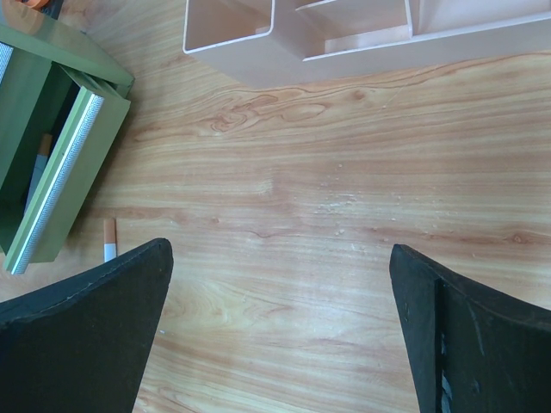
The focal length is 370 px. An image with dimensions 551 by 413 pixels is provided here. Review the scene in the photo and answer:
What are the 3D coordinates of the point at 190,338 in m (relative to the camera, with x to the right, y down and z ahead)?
(-0.087, 0.136, 0.385)

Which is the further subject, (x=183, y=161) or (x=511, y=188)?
(x=183, y=161)

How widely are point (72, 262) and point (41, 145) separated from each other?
0.163m

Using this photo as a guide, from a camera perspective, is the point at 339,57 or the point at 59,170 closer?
the point at 339,57

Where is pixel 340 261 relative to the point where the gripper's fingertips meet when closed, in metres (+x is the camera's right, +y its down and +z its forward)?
(0.052, 0.028, 0.151)

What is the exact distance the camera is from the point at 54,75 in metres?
0.474

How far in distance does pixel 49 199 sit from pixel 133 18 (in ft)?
0.812

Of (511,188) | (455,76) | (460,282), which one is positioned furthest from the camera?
(455,76)

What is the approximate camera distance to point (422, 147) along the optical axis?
0.888 feet

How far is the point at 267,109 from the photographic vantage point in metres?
0.351

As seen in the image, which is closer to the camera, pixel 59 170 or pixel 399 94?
pixel 399 94

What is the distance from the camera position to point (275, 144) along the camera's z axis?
1.125 feet

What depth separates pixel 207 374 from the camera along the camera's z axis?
0.370 metres

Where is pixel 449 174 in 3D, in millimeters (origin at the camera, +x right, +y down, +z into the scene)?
(126, -23, 259)

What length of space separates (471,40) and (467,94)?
0.040 meters

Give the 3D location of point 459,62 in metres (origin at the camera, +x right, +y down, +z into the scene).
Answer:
(0.134, -0.105, 0.260)

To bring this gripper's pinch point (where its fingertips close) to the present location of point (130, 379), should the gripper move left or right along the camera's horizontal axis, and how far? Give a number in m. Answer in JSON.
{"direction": "left", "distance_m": 0.046}

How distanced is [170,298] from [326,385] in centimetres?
19.4

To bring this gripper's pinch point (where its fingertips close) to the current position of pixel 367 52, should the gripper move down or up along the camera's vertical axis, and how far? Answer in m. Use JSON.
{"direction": "up", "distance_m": 0.127}

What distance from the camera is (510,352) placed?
0.063m

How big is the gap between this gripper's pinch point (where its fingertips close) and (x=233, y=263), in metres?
0.219

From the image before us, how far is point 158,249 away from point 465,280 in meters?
0.102

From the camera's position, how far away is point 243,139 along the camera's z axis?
36.4cm

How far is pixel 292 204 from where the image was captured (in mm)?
329

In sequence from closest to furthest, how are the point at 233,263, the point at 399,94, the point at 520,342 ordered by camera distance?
the point at 520,342 → the point at 399,94 → the point at 233,263

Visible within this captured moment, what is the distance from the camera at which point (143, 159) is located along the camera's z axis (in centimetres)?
44.4

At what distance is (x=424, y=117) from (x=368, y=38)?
0.079 meters
